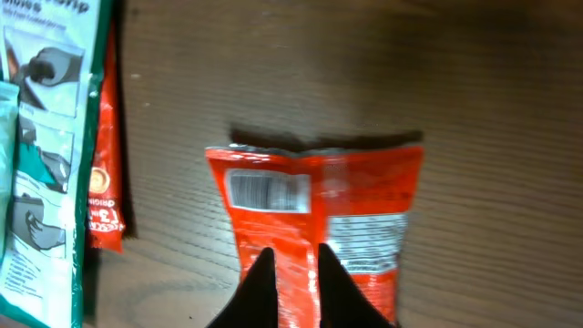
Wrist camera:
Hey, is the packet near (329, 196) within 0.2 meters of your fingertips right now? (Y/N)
Y
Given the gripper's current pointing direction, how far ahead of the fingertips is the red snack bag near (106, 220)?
0.084 meters
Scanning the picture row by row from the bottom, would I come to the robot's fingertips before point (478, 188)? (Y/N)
Y
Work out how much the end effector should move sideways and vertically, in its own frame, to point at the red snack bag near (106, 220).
0.118 meters to the left and 0.041 meters down
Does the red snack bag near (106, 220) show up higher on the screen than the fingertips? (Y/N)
Y
